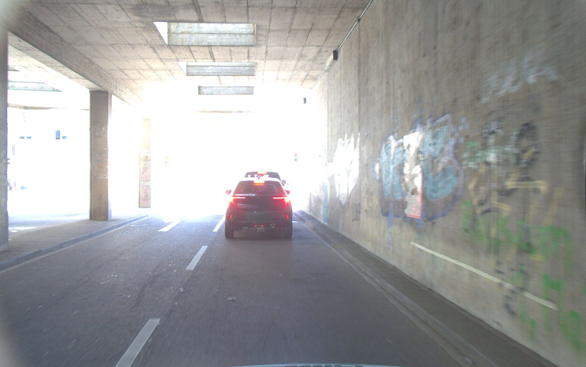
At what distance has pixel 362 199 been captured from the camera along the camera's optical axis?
11.0 m

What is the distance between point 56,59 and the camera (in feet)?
38.6

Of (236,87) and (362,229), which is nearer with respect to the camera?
(362,229)

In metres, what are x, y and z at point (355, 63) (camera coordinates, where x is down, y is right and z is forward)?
(-2.66, 1.37, 11.75)

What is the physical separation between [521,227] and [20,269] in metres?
7.57

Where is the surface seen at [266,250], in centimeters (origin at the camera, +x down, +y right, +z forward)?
(144, -68, 1061)

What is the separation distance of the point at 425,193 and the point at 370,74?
4008 mm

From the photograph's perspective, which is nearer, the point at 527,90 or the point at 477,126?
the point at 527,90

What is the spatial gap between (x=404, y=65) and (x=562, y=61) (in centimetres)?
416

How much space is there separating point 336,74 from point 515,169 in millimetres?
10229

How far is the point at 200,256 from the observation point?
385 inches

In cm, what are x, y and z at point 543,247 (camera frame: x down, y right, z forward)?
(54, 207, 416)

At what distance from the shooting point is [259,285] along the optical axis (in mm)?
7210

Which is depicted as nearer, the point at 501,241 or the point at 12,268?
the point at 501,241

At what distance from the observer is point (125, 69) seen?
1562cm

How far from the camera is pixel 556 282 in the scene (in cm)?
397

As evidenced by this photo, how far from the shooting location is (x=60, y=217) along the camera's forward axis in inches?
753

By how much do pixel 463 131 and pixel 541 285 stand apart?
2.08 m

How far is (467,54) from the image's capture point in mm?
5590

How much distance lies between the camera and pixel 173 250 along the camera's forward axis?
35.0 feet

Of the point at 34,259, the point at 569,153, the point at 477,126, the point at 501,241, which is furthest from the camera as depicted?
the point at 34,259

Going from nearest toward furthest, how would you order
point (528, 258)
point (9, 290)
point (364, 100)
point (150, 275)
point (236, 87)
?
point (528, 258), point (9, 290), point (150, 275), point (364, 100), point (236, 87)

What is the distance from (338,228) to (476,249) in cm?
849
